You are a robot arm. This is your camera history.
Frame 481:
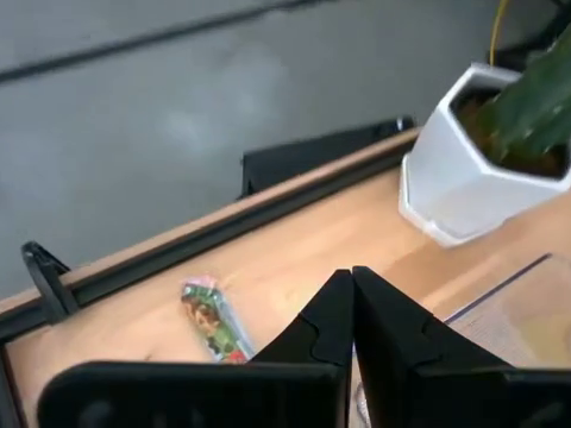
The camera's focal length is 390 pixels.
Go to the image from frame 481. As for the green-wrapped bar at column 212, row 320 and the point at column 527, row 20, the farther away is the point at column 527, row 20.
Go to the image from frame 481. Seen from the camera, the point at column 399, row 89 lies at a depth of 178 centimeters.
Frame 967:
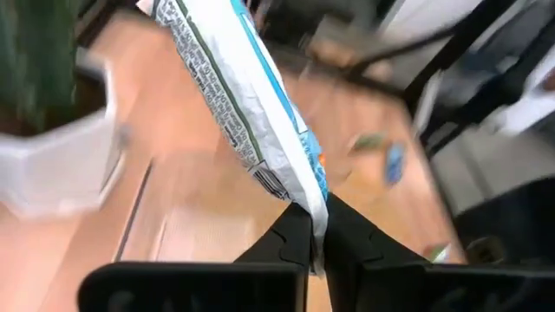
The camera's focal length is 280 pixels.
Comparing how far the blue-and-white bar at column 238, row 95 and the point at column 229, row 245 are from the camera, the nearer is the blue-and-white bar at column 238, row 95.
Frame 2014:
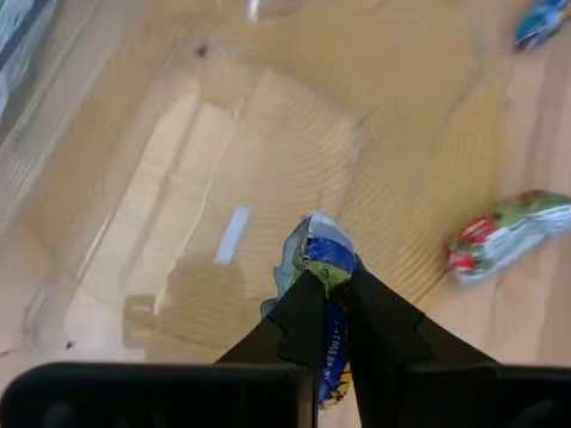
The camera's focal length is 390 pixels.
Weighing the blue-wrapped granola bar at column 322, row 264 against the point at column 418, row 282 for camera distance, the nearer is the blue-wrapped granola bar at column 322, row 264.
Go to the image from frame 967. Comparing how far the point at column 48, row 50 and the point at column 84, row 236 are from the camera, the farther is the point at column 84, row 236.
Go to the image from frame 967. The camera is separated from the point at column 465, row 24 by 60 centimeters.
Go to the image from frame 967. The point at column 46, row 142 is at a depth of 23 centimeters.
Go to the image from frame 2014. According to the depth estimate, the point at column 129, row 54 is 26 centimeters from the camera.
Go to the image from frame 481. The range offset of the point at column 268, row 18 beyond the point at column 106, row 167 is 48 centimeters.
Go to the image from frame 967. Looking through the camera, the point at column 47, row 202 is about 30 centimeters away.
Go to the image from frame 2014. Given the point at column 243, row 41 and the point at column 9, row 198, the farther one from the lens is the point at column 243, row 41.
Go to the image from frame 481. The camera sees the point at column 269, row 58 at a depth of 175 centimeters.
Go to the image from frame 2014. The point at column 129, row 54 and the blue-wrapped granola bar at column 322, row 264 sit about 23 centimeters from each other.
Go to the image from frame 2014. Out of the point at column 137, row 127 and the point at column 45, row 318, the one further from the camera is the point at column 137, row 127.
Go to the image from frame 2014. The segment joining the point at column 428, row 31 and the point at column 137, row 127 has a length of 25 centimeters.
